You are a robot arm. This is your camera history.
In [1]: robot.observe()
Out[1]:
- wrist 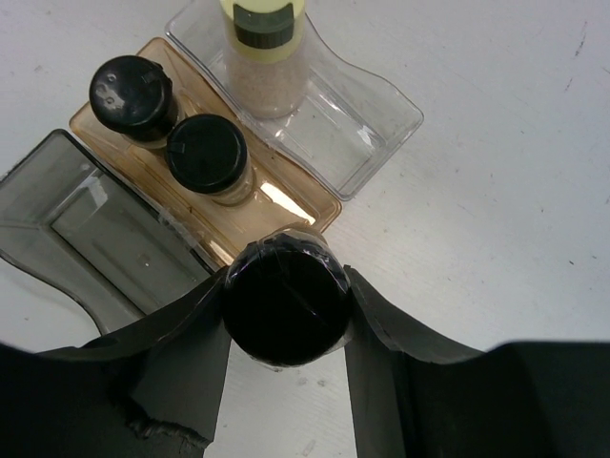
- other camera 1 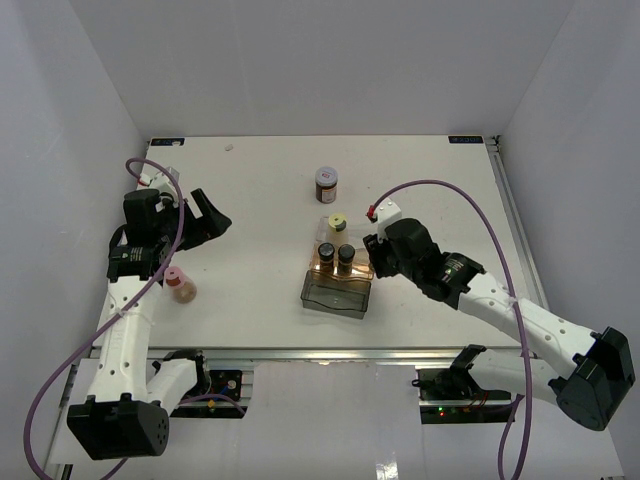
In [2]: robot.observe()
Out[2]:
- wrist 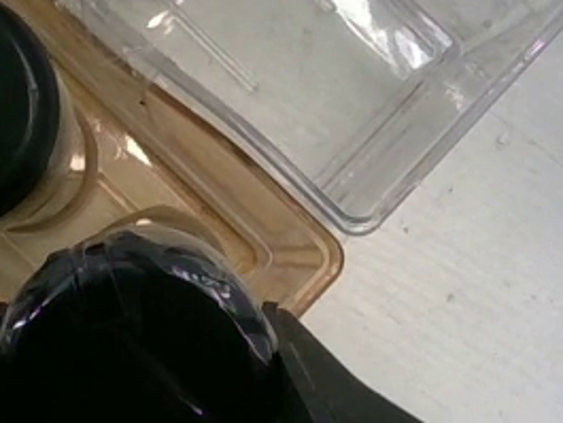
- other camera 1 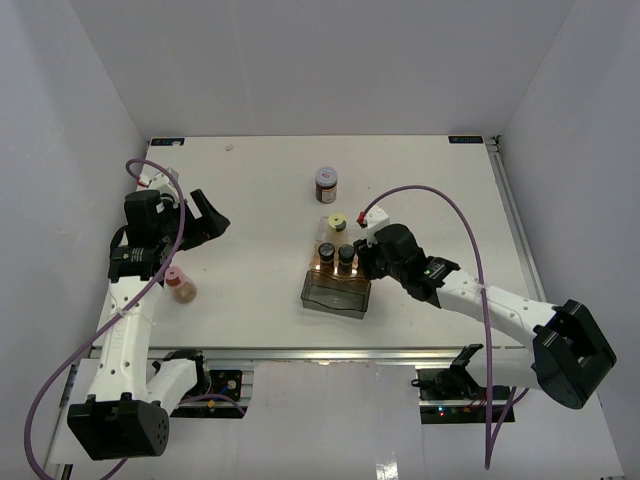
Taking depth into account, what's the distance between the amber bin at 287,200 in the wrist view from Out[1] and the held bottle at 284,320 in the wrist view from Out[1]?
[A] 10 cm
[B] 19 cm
[B]
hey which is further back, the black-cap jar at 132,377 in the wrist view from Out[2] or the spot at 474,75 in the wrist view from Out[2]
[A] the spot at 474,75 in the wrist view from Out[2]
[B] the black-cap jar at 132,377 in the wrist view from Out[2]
[A]
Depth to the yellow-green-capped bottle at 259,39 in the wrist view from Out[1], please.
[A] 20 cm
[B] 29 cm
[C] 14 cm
[A]
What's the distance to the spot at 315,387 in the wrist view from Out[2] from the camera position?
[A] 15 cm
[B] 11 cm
[B]
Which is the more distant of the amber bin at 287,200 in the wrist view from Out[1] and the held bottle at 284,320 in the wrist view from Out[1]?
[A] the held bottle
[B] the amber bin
[B]
